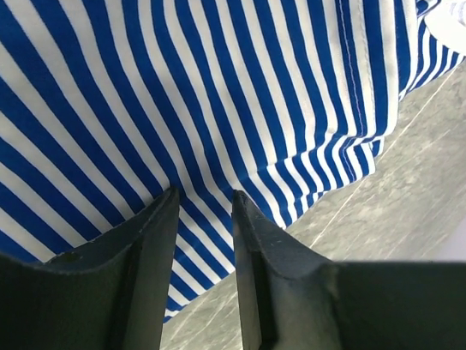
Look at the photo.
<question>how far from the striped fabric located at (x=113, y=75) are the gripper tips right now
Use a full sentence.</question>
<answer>The distance from the fingertips to the striped fabric located at (x=113, y=75) is 6.5 centimeters.</answer>
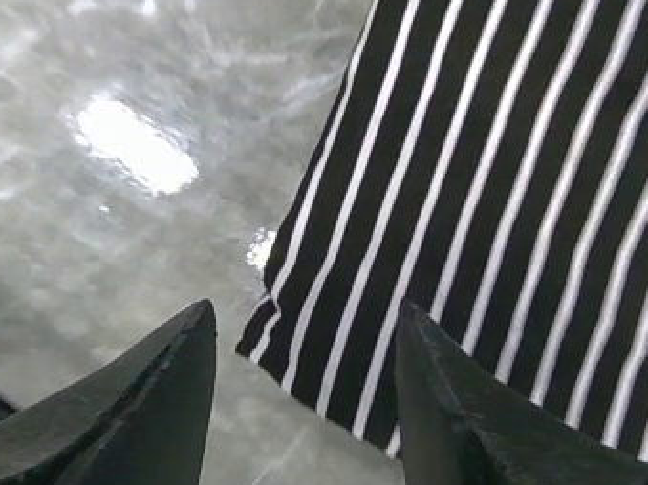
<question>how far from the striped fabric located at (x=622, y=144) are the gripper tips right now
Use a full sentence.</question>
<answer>The distance from the fingertips to the striped fabric located at (x=622, y=144) is 9.8 centimeters.</answer>
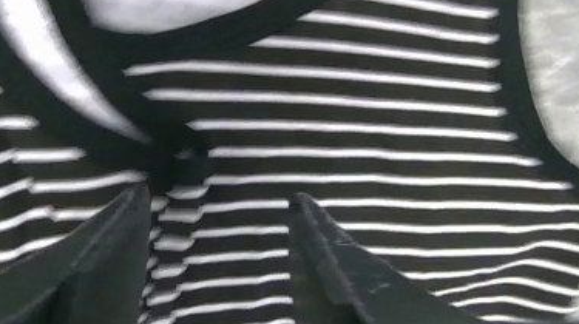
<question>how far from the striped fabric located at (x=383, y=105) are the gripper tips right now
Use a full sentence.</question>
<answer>The distance from the fingertips to the striped fabric located at (x=383, y=105) is 9.9 centimeters.</answer>
